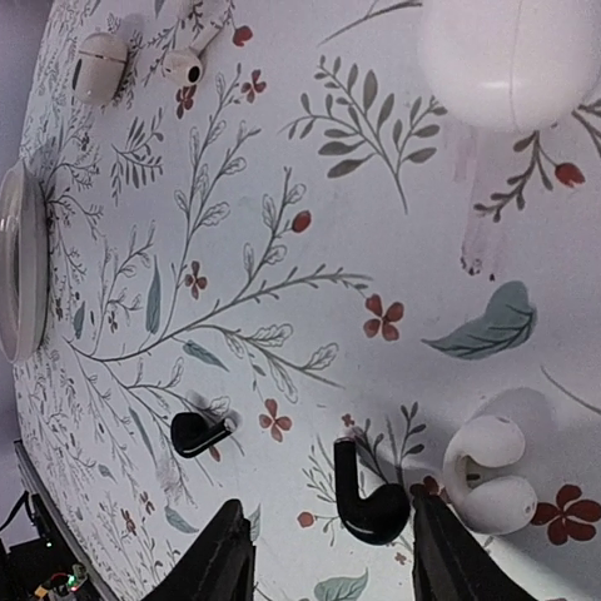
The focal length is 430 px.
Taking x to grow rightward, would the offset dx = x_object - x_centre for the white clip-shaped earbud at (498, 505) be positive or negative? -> positive
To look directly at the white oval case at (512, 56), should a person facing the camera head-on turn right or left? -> left
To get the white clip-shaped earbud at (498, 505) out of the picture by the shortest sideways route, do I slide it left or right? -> right
